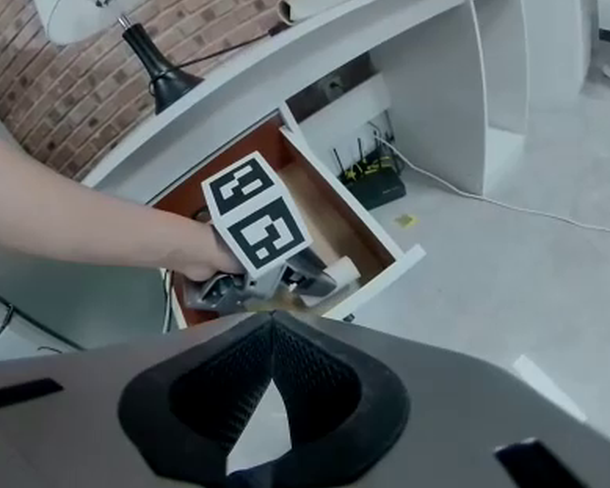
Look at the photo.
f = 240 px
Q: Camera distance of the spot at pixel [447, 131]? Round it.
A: 68 centimeters
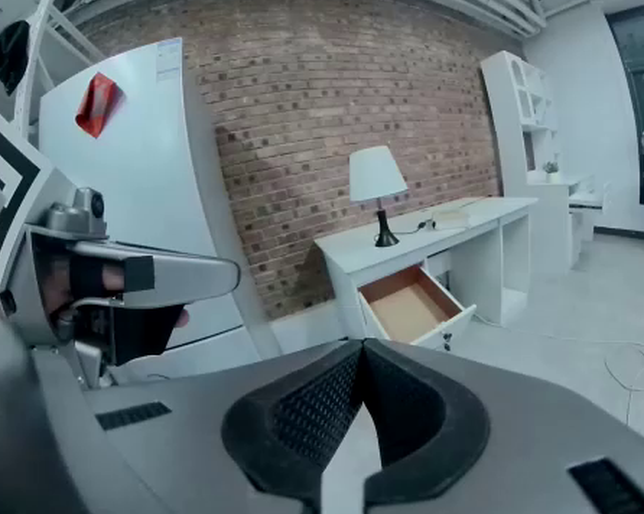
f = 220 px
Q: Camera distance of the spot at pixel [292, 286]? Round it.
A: 129 centimeters
